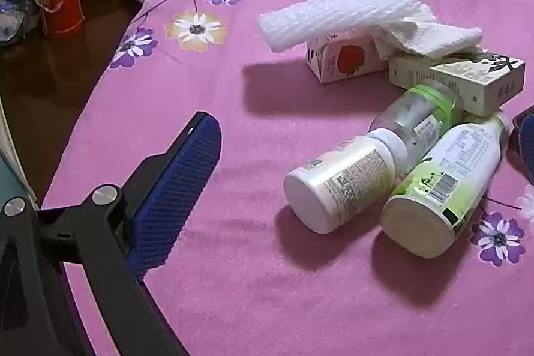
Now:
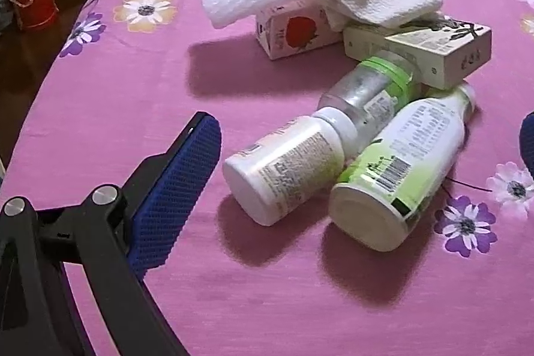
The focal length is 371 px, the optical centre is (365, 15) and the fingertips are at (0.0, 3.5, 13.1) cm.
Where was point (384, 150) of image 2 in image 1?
[435, 168]
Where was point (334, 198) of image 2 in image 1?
[389, 208]
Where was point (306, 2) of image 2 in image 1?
[358, 32]
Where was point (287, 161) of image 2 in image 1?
[348, 175]
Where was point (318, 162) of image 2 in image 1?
[375, 177]
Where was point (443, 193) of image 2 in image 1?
[479, 209]
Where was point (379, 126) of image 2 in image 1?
[426, 147]
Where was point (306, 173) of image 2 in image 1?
[364, 187]
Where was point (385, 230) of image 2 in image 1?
[433, 238]
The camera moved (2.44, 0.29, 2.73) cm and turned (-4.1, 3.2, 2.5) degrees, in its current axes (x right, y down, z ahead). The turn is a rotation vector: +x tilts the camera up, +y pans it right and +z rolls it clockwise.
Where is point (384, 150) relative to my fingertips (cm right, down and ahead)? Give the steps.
Same point in image 1: (435, 168)
Lens distortion: too large to triangulate
Estimated depth ~ 19.6 cm
Right of the camera ~ 1.1 cm
Down from the camera ~ 7.5 cm
Offset = (right, down, depth) - fingertips = (1.1, 7.5, 19.6) - (0.0, 3.5, 13.1) = (1.1, 4.0, 6.5) cm
Between the fingers? no
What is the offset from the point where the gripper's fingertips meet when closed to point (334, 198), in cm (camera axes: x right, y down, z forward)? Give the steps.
Same point in image 1: (389, 208)
Lens distortion: too large to triangulate
Estimated depth ~ 18.3 cm
Right of the camera ~ -1.7 cm
Down from the camera ~ 9.9 cm
Offset = (right, down, depth) - fingertips = (-1.7, 9.9, 18.3) - (0.0, 3.5, 13.1) = (-1.7, 6.4, 5.2) cm
Between the fingers? no
